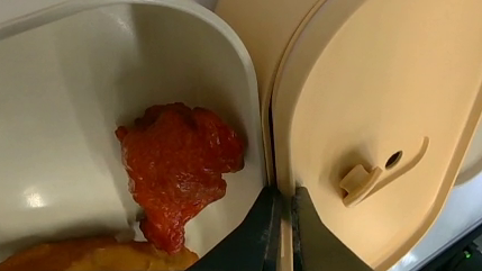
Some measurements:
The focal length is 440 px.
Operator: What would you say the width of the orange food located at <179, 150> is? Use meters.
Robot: 0.038
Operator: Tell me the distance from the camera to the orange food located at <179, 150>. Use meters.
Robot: 0.126
